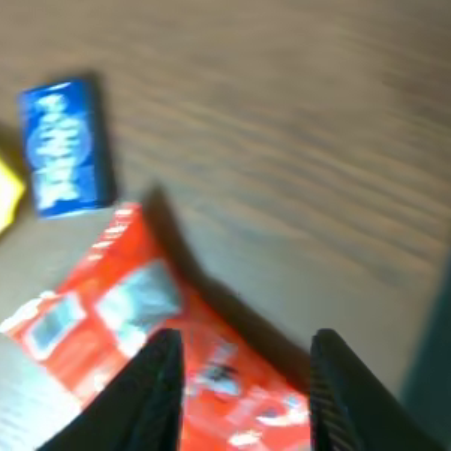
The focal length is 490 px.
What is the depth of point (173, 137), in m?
0.299
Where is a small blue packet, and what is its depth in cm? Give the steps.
Location: (66, 143)
Edges: (55, 83), (77, 213)
Span in pixels = √((77 − 55)² + (213 − 83)²) = 132 px
Actual span ≈ 7.8 cm
Depth = focal length × actual span / span in pixels = 490 × 7.8 / 132 = 29.0 cm
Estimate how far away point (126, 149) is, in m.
0.301
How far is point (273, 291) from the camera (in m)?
0.292
